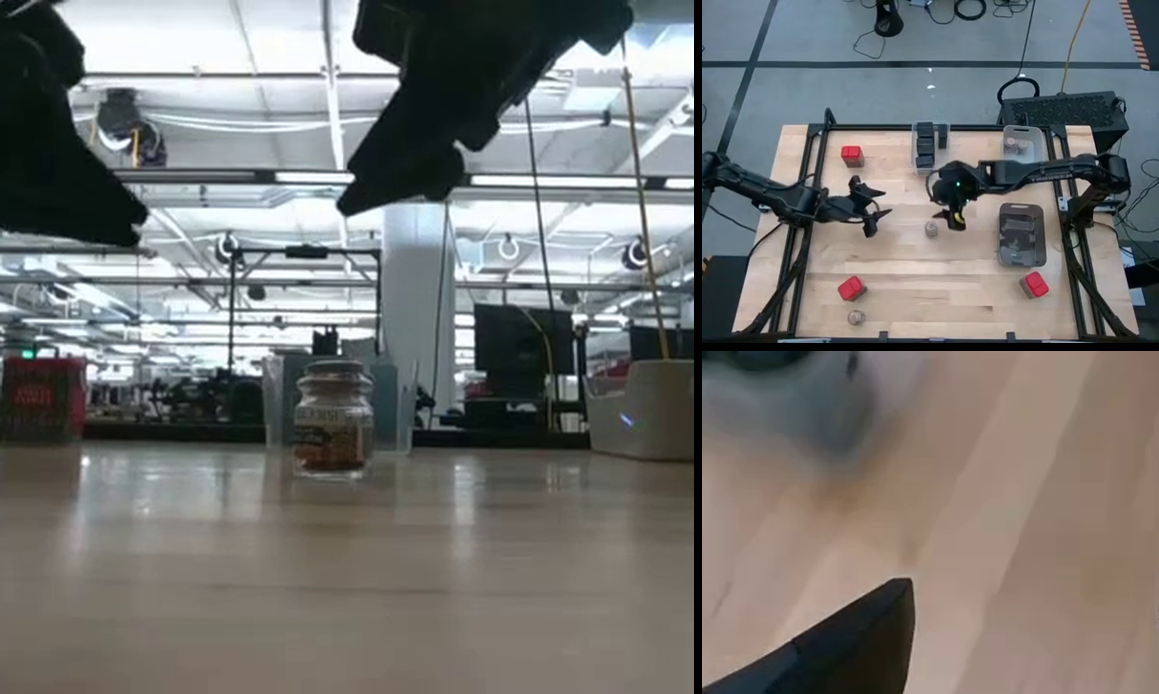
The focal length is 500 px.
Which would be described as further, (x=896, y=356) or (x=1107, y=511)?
(x=896, y=356)

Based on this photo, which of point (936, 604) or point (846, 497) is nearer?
point (936, 604)

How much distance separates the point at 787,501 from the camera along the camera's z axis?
296mm

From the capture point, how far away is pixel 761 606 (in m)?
0.26

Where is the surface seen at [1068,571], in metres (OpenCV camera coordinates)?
(0.068, 0.024, 0.242)

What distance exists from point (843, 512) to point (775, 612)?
6.4 centimetres

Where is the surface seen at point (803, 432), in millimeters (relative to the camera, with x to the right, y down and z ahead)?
(-65, -47, 266)

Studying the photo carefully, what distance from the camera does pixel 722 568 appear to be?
280 millimetres

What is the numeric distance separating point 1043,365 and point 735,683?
0.30 metres

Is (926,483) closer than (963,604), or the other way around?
(963,604)

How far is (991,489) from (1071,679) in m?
0.11

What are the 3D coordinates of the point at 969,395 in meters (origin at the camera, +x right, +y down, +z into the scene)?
(0.026, -0.081, 0.317)

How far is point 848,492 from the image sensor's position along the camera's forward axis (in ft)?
0.96

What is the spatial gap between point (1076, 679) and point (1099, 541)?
2.80 inches

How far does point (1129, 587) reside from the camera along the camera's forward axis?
23.2 centimetres

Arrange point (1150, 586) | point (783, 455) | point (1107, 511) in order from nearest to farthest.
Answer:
1. point (1150, 586)
2. point (1107, 511)
3. point (783, 455)

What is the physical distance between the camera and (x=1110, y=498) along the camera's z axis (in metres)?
0.26

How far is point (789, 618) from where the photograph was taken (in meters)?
0.26

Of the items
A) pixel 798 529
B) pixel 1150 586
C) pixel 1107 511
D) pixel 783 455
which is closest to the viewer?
pixel 1150 586

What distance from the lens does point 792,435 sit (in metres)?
0.27

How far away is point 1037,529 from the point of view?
0.26m

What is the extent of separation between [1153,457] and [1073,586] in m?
0.09

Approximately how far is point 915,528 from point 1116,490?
0.11 metres
